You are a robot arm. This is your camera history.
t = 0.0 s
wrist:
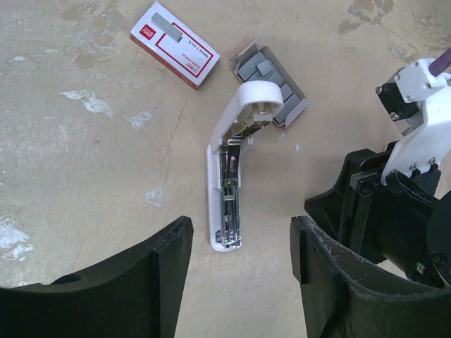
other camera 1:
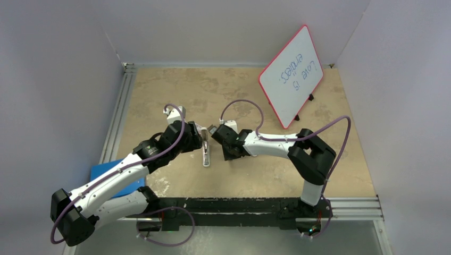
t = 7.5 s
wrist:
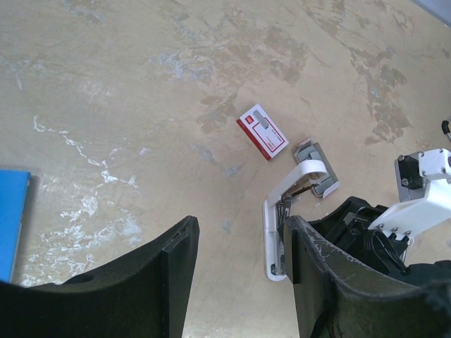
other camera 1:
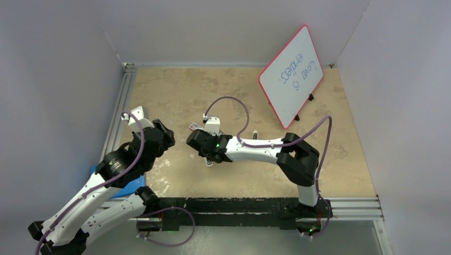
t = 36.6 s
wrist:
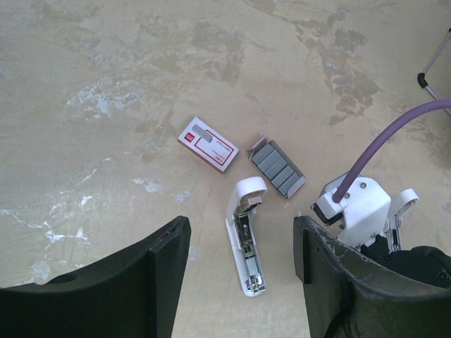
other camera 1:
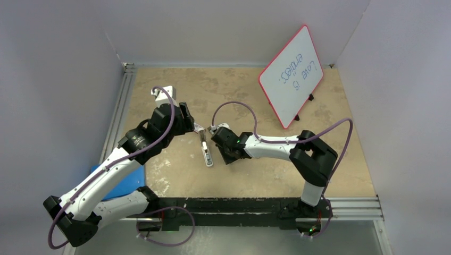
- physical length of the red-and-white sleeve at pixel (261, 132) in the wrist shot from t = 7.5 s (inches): 3
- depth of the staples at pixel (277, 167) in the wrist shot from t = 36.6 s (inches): 16
